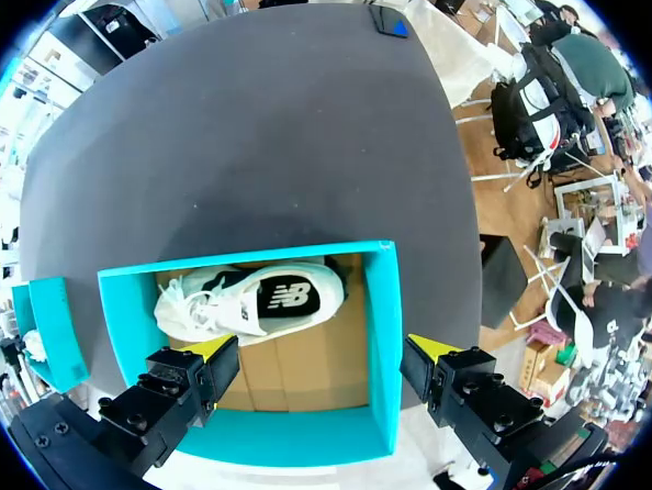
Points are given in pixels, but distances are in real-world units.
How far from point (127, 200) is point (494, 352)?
1.991 metres

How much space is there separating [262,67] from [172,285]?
0.425 meters

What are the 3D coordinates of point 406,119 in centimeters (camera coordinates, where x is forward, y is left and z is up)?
(36.4, -14.8, 23.1)

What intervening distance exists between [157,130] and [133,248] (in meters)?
0.243

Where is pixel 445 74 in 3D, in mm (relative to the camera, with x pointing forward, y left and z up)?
(615, -452, 648)

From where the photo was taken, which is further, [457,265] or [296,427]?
[457,265]

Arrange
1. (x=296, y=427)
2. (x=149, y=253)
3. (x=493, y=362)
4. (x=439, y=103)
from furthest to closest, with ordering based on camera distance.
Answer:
(x=439, y=103)
(x=149, y=253)
(x=296, y=427)
(x=493, y=362)

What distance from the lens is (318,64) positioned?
357 millimetres

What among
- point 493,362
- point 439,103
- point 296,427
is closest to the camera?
point 493,362

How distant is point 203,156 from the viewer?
1.124ft

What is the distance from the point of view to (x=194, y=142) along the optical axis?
342 mm

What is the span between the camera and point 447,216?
1.197 ft

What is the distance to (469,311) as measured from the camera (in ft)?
1.202

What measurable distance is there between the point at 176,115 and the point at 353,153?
1.182ft

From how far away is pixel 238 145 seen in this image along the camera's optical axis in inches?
13.64

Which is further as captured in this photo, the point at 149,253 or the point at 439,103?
the point at 439,103

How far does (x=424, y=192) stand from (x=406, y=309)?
7.77 inches

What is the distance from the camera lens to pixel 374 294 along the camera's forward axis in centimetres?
29.1

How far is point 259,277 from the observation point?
0.822ft

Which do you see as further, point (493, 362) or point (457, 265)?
point (457, 265)

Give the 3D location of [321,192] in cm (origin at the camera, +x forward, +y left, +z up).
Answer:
(35.3, 0.7, 8.1)

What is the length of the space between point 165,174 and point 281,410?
18.92 inches

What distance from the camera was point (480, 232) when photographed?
1178 millimetres
